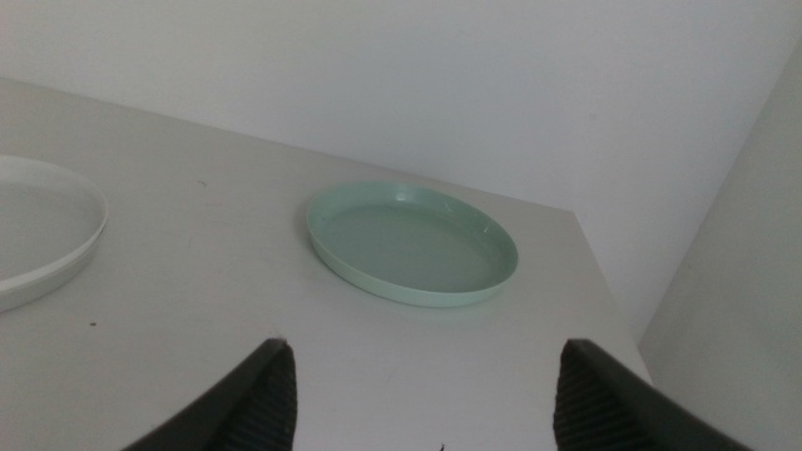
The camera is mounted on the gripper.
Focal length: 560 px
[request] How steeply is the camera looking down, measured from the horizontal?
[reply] About 27 deg
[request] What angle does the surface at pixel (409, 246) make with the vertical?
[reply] About 90 deg
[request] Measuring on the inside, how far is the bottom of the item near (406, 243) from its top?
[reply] About 0.6 in
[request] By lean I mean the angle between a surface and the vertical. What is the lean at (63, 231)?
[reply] About 89 deg
